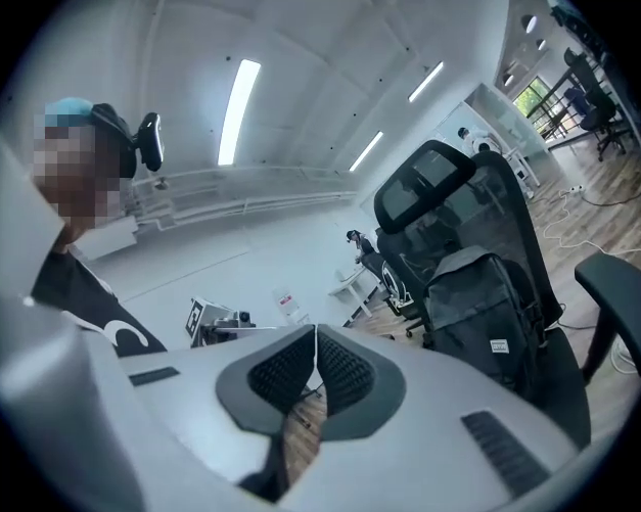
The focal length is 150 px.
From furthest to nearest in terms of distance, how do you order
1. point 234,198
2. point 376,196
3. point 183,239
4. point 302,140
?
point 302,140 → point 234,198 → point 183,239 → point 376,196

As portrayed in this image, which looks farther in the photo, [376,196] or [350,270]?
[350,270]

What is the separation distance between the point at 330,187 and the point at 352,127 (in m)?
1.758

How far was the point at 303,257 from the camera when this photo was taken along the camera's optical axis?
3.085 meters

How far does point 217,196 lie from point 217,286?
1.663m

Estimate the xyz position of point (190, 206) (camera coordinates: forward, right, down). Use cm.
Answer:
(215.6, -225.1, -83.1)

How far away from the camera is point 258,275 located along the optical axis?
8.069 feet

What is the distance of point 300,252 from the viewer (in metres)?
3.094

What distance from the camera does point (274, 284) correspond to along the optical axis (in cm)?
252.3

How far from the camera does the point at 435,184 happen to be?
1.293 ft

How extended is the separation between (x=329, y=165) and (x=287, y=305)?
3.944 m

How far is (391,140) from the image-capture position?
352.9 cm

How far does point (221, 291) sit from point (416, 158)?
2.566 meters

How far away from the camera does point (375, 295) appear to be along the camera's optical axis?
131.92 inches

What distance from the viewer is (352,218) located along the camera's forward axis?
465.2 cm

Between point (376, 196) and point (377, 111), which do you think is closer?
point (376, 196)

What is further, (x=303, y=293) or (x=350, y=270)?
(x=350, y=270)

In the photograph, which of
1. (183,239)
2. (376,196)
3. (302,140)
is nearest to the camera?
(376,196)

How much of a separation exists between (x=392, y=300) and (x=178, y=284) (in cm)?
269.4

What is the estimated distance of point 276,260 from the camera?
9.064 ft

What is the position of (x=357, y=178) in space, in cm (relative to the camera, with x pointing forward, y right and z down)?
(468.0, 120.8, -254.8)

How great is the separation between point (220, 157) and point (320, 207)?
292.8cm

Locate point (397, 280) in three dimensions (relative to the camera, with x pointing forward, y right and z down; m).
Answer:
(1.225, 0.646, 0.210)
